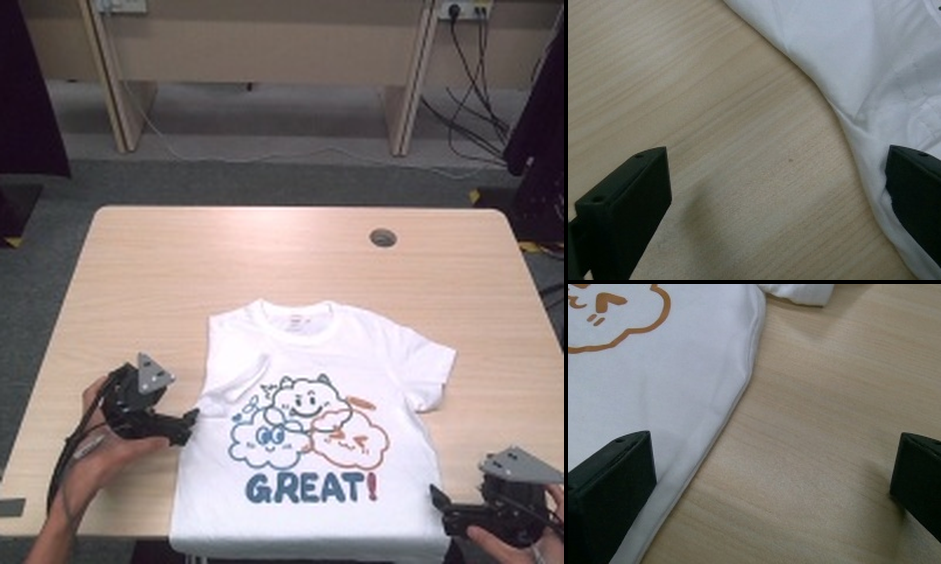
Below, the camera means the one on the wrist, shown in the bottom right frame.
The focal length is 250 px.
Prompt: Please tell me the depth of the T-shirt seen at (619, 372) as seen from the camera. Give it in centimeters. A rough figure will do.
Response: approx. 13 cm

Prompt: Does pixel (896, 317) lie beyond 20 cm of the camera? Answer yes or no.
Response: no

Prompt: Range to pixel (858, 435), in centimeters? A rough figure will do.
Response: approx. 11 cm

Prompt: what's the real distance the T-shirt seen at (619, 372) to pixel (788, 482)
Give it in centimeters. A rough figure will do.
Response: approx. 10 cm

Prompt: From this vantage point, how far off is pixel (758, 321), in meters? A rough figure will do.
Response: approx. 0.14 m

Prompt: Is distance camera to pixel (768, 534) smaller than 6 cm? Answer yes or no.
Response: no

